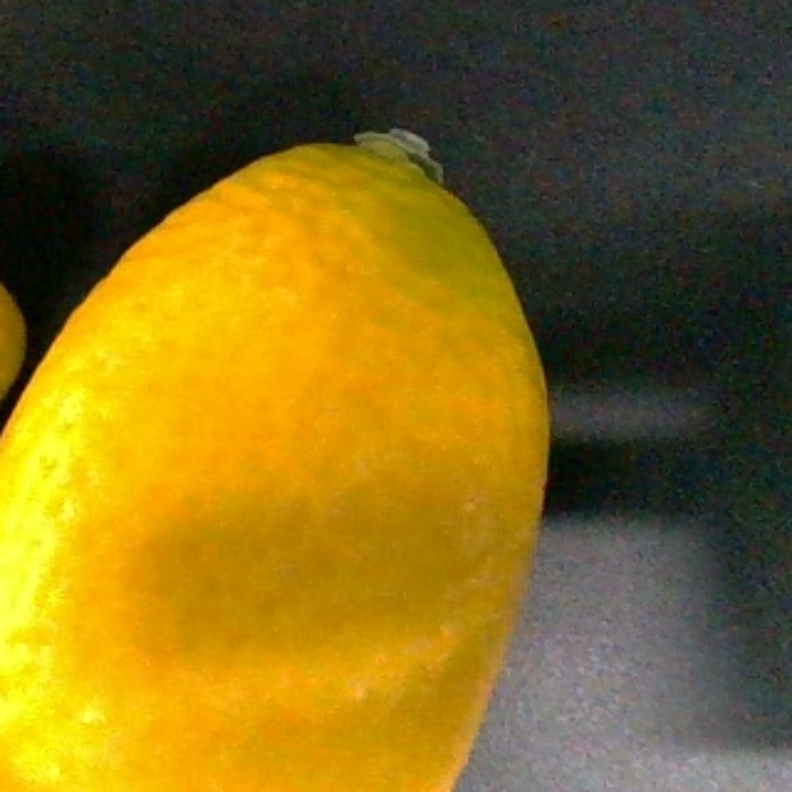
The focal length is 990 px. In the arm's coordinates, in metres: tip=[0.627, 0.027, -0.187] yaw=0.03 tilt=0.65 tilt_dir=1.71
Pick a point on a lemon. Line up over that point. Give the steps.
Lemon: at (243, 550)
Spot straight below the gripper: (369, 584)
Error right in the picture ≈ -0.009 m
Error up in the picture ≈ 0.005 m
Picture right, in the arm's axes = (cos(yaw), sin(yaw)) = (cos(0.03), sin(0.03)) = (1.000, 0.030)
Picture up, in the arm's axes = (-sin(yaw), cos(yaw)) = (-0.030, 1.000)
Move = error right × picture right + error up × picture up = -0.009 × (1.000, 0.030) + 0.005 × (-0.030, 1.000) = (-0.009, 0.005) m
Goal = tip + move = (0.627, 0.027) + (-0.009, 0.005) = (0.618, 0.032) m
Length of the move = √((-0.009)² + 0.005²) = 0.010 m
Already lined up (within 0.02 m)? 0.010 < 0.02, so yes
